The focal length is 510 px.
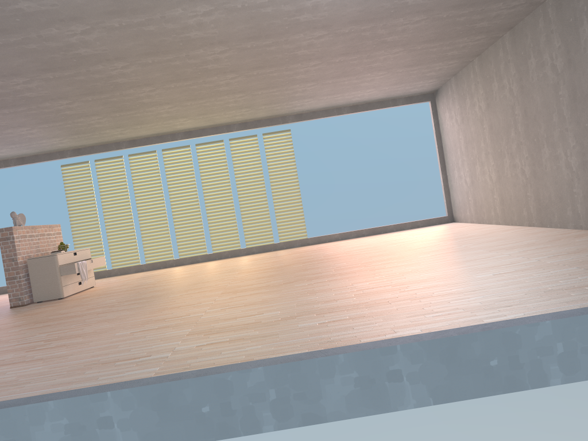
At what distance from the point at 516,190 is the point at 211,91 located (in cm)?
432

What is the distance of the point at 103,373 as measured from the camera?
8.62 ft

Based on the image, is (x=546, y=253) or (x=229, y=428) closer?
(x=229, y=428)

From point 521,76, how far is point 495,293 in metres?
4.14

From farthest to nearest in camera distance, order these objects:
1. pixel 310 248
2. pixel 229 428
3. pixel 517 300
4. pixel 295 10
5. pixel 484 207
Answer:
pixel 310 248
pixel 484 207
pixel 295 10
pixel 517 300
pixel 229 428

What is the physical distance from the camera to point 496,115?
707 cm

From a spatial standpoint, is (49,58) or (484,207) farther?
(484,207)

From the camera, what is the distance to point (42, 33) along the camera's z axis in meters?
4.24

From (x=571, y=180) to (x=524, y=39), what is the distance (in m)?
1.79

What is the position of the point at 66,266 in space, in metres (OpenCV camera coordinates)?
(-3.04, 0.62, 6.82)

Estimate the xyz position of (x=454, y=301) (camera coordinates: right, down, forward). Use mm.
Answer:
(949, 477, 3011)

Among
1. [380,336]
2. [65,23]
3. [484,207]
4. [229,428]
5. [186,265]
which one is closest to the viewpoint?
[229,428]

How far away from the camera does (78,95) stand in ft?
20.2

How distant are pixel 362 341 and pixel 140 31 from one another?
11.5 ft

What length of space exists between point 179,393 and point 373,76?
6.57 meters

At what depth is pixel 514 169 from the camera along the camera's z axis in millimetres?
6770

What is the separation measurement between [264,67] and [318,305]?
3.67m

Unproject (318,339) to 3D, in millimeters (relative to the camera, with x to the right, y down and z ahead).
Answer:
(126, 614, 2625)

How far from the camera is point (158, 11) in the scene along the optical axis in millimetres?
4178

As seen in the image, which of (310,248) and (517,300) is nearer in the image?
(517,300)

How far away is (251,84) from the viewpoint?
6934 millimetres

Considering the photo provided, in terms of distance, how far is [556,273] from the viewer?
3346mm

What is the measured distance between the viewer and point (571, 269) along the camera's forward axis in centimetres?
340
